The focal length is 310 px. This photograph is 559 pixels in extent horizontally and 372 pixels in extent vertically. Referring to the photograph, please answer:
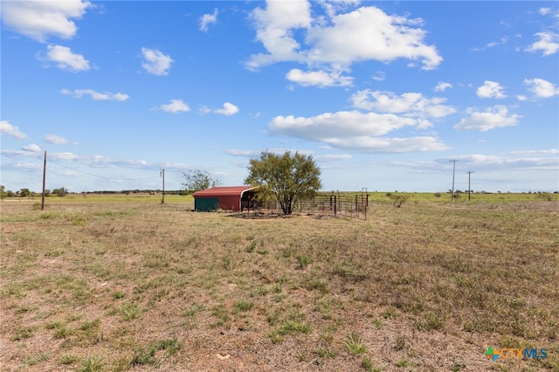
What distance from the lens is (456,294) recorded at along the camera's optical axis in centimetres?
857

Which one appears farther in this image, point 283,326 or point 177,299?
point 177,299

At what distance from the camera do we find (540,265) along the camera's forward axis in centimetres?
1166

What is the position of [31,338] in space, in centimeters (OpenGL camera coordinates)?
(-547, -336, -686)

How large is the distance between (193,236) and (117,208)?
3795 centimetres

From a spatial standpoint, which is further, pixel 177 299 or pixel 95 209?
pixel 95 209

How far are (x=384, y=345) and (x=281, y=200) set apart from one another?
33.2m

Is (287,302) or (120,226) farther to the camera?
(120,226)

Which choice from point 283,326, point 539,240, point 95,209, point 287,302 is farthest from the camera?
point 95,209

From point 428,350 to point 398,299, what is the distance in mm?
2426

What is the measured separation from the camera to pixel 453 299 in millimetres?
8312

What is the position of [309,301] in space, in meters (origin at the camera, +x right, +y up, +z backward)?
(0.82, -3.15, -8.48)

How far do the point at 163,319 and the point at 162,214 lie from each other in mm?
31263

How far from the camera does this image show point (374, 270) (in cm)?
1101

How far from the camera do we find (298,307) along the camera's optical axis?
26.5 ft

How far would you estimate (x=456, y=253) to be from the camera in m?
13.8

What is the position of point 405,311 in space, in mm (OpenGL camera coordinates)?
(3118, -3097, -7699)

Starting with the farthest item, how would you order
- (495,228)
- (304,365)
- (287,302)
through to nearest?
(495,228)
(287,302)
(304,365)

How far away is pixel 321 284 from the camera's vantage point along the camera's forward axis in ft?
31.7

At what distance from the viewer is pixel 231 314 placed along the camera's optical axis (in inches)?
306

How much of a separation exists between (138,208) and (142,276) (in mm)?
42815

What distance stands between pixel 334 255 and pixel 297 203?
3130cm

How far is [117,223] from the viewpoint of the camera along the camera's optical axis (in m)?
25.1
